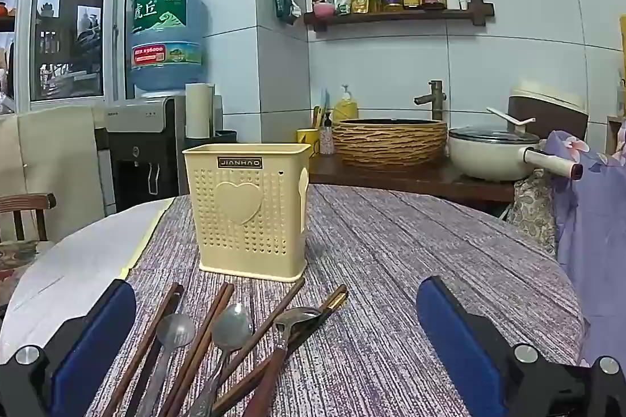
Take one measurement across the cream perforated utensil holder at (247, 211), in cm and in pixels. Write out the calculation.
True span: about 13.6 cm
Edge pixels: (193, 212), (305, 212)
Span in the image = 305 - 193 = 112 px
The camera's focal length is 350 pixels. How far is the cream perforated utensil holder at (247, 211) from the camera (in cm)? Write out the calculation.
Depth = focal length * true span / span in the image = 350 * 13.6 / 112 = 42.5 cm
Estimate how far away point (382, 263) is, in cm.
43.1
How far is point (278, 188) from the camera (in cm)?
37.7
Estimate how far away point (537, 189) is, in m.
0.712
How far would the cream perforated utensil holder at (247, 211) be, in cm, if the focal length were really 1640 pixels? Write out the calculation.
Depth = focal length * true span / span in the image = 1640 * 13.6 / 112 = 199.1 cm
